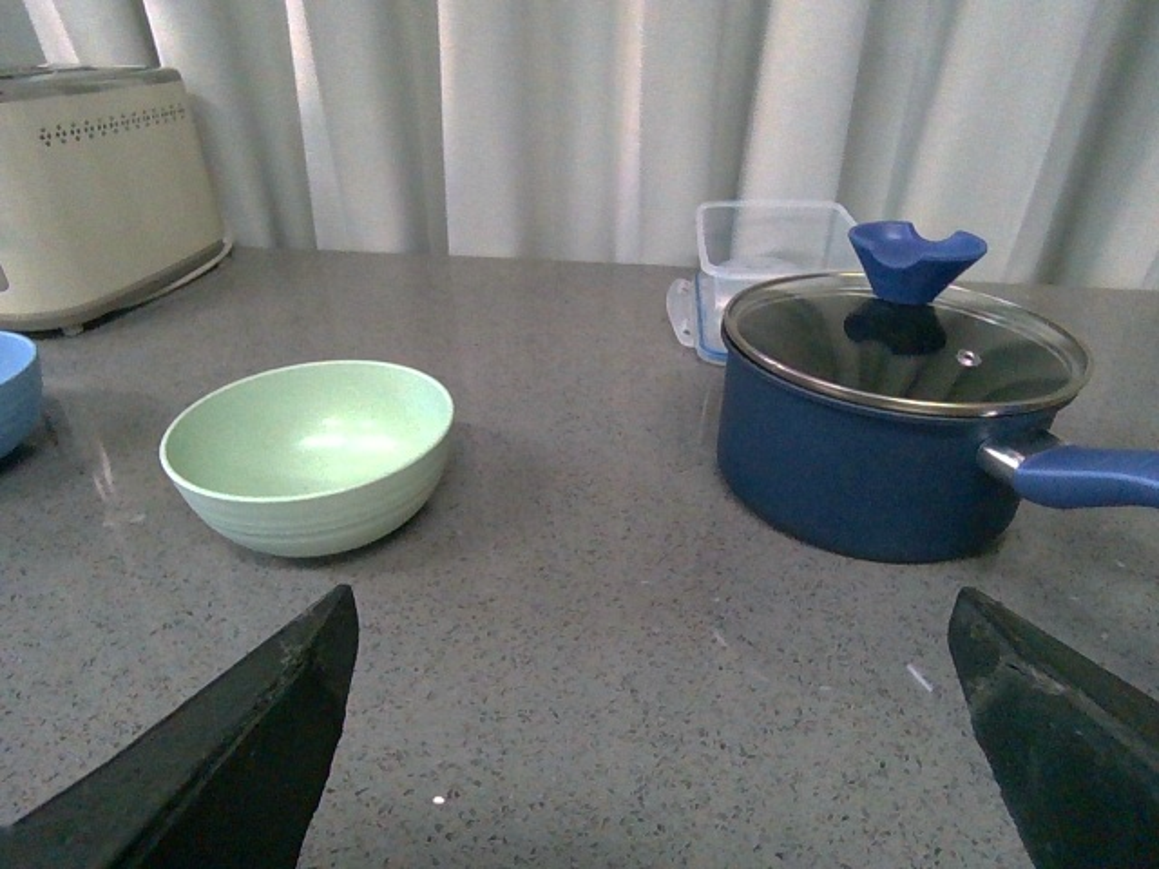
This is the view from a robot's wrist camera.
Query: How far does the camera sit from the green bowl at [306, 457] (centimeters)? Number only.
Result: 40.4
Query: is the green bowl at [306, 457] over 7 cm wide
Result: Yes.
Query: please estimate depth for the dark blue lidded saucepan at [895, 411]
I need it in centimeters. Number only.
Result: 30.2
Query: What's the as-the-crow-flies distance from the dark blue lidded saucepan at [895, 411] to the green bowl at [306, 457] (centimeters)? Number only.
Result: 30.4
